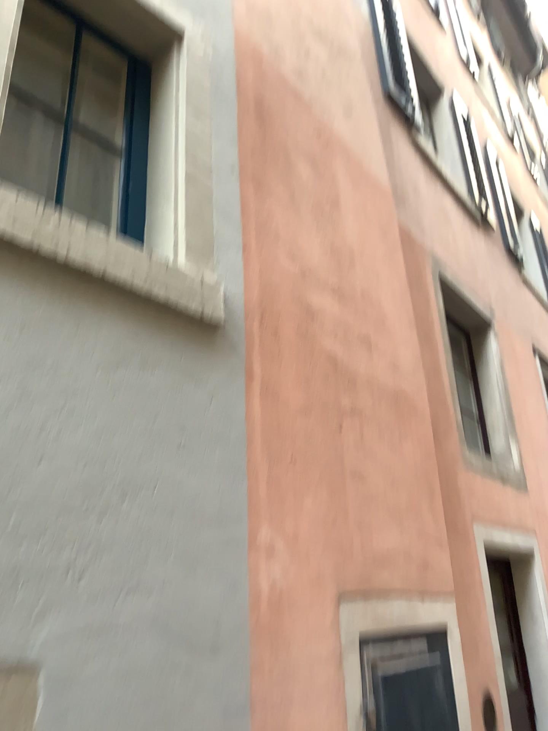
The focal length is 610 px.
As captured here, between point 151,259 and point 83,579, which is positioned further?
point 151,259

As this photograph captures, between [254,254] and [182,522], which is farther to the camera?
[254,254]

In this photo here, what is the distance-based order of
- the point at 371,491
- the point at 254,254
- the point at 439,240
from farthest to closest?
the point at 439,240
the point at 371,491
the point at 254,254

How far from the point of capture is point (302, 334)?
7.39 ft

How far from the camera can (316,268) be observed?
2496mm

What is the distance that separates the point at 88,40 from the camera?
211 centimetres

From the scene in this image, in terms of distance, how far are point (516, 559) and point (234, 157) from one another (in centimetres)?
357

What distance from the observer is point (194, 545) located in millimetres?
1588

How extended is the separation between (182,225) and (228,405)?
0.59 metres

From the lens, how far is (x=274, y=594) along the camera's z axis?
5.74 feet

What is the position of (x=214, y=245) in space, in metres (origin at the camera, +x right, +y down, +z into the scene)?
(-0.20, -0.38, 1.98)

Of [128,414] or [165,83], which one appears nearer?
[128,414]

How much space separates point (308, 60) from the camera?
317cm

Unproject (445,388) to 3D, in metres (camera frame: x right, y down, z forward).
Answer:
(0.99, 0.14, 3.56)

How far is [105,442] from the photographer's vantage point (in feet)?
4.83

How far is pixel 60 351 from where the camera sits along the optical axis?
1.45 metres

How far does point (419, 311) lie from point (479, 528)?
1.39 m

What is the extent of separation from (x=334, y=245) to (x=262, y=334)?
0.82 metres

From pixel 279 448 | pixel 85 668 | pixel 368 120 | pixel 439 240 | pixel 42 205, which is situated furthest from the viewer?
pixel 439 240

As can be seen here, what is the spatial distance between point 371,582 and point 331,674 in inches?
15.9

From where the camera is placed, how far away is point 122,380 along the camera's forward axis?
156 centimetres

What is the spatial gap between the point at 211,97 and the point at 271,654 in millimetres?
1869

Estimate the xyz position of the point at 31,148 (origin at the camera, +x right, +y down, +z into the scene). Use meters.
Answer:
(-0.72, -0.64, 1.82)
